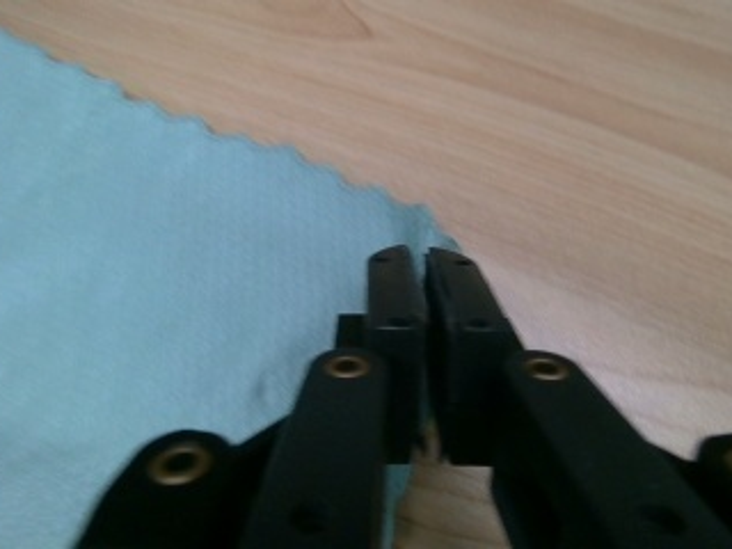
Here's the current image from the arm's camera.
camera range to the point at column 106, row 275 = 105 millimeters
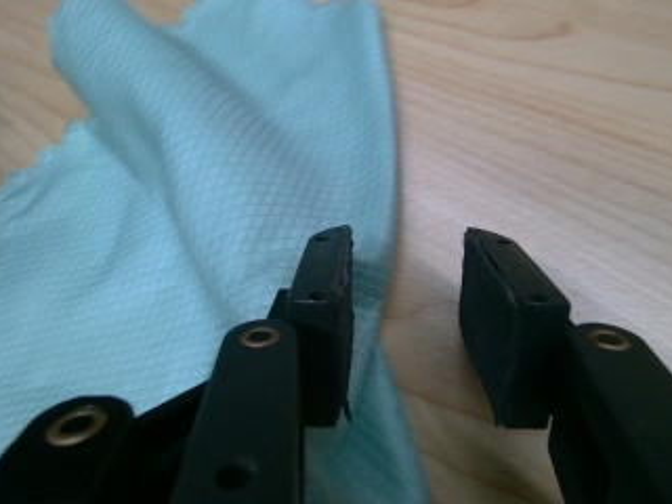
camera range to the point at column 202, row 463 = 48 millimeters
